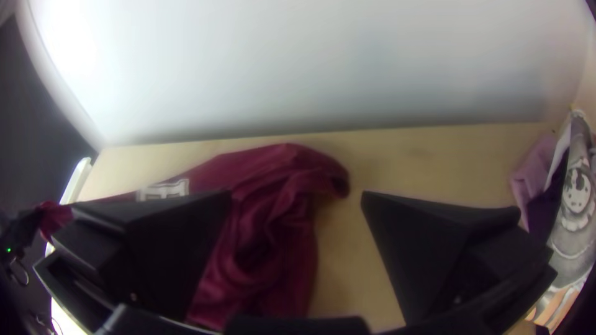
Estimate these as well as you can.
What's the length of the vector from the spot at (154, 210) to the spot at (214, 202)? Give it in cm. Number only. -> 3.6
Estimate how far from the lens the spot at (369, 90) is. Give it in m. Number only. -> 0.343
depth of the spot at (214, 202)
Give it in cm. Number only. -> 8.7
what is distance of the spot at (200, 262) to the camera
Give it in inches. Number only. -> 2.8
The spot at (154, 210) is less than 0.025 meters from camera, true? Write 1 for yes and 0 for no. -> 0
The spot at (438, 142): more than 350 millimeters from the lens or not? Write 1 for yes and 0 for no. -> 0
